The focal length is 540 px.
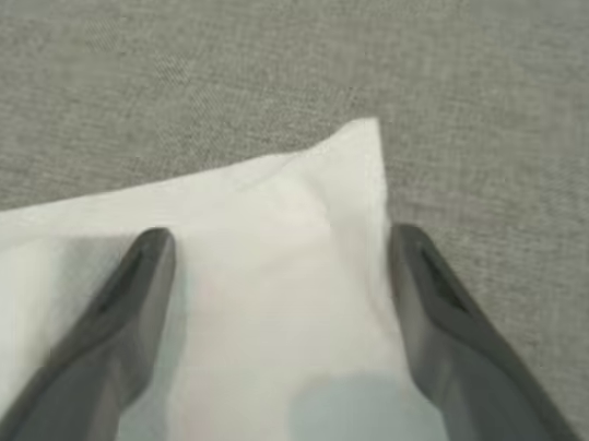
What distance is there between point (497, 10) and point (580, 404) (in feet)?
0.31

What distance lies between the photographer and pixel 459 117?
11.9 cm

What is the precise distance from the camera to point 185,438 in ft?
0.30

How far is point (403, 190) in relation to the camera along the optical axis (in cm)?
11.1

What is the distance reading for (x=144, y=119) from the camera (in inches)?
4.70

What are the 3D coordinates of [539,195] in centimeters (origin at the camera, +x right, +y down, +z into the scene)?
(4.9, -0.5, 11.0)

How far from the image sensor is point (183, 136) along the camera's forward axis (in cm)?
11.7

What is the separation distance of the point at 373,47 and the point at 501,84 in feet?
0.10

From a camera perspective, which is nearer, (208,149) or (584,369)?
(584,369)

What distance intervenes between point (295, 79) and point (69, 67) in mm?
55

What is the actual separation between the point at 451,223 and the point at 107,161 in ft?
0.24

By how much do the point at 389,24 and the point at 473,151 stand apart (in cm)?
4.1

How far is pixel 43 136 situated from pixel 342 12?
0.08 metres

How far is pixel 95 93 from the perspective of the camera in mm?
122

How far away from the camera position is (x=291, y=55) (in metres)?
0.13

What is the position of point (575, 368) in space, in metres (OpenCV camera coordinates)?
(0.046, 0.024, 0.092)

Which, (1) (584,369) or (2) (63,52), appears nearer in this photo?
(1) (584,369)

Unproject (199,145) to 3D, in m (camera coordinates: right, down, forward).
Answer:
(-0.021, -0.016, 0.116)

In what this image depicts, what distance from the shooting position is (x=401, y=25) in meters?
0.13

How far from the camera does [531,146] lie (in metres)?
0.12
